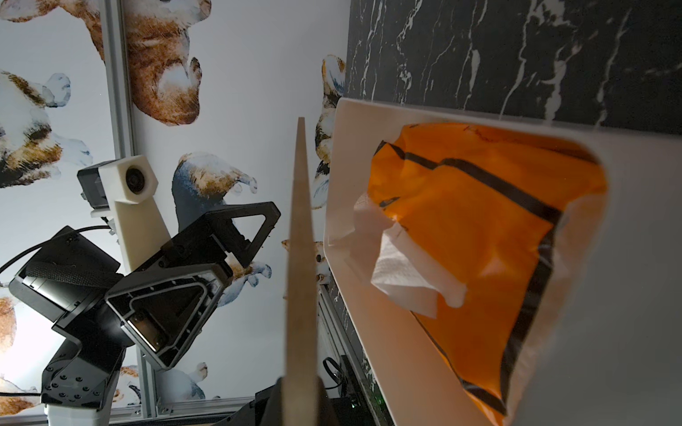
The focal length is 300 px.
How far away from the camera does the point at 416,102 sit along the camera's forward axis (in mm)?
319

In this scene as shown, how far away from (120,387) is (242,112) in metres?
0.665

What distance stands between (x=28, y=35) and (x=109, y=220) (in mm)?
519

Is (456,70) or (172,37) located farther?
(172,37)

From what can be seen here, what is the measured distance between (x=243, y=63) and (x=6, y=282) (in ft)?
2.121

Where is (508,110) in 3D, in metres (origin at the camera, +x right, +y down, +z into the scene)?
(0.106, -0.061, 0.212)

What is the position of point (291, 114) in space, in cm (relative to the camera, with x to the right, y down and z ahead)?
(-10.6, -18.8, 61.3)

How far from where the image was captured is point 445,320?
0.439ft

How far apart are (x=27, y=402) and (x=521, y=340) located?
99.4 centimetres

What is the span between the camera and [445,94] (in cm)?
27.5

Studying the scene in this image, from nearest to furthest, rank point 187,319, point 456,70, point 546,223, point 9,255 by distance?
point 546,223 < point 187,319 < point 456,70 < point 9,255

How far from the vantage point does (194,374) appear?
2.229 ft

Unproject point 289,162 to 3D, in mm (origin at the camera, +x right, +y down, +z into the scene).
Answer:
(-115, -100, 634)

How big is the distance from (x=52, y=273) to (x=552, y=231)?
35.6 cm

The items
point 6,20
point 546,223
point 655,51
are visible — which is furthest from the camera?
point 6,20

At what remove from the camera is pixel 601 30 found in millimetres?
162

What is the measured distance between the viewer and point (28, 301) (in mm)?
235

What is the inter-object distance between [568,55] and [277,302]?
0.652m

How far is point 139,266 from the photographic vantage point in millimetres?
219

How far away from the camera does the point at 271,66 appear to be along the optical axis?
22.90 inches

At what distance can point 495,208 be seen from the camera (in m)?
0.114

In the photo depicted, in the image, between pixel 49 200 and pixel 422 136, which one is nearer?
pixel 422 136
